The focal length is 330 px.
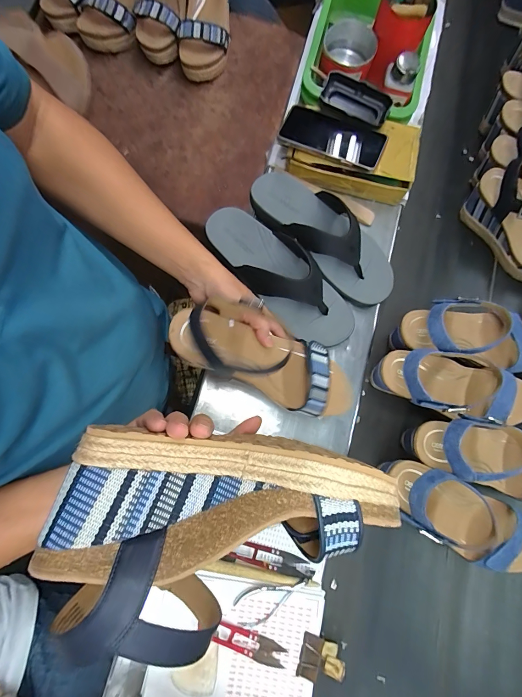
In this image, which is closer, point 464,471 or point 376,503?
point 376,503

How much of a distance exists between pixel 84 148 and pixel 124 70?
0.53 meters

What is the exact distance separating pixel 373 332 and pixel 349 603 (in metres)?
0.40

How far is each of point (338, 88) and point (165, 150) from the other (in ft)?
1.08

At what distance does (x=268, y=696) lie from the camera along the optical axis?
418mm

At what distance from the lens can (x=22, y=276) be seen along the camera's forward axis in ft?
0.74

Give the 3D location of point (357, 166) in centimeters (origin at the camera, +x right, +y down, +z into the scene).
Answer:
(15.1, -28.4, 51.3)

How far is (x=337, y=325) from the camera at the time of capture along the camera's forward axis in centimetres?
51.2

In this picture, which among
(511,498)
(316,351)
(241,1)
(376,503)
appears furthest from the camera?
(241,1)

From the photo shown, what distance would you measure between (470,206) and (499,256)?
0.327 feet

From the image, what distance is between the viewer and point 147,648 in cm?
18.7

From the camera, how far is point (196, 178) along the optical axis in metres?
0.61

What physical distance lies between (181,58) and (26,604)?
1032 millimetres

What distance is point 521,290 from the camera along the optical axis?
1.925 ft

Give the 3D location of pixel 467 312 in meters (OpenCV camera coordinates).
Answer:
(0.318, -0.055, 0.506)

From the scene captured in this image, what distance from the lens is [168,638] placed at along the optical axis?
0.19 meters

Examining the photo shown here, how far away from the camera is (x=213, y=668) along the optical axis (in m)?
0.41

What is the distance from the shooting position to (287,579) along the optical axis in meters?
0.44

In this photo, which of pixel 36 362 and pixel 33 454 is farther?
pixel 33 454

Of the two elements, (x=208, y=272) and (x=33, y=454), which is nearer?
(x=33, y=454)

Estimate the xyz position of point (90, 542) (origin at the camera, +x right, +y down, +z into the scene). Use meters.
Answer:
(-0.103, 0.117, 0.197)

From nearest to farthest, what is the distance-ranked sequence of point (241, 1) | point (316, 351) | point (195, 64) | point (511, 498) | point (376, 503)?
1. point (376, 503)
2. point (316, 351)
3. point (511, 498)
4. point (195, 64)
5. point (241, 1)

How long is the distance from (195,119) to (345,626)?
2.944ft
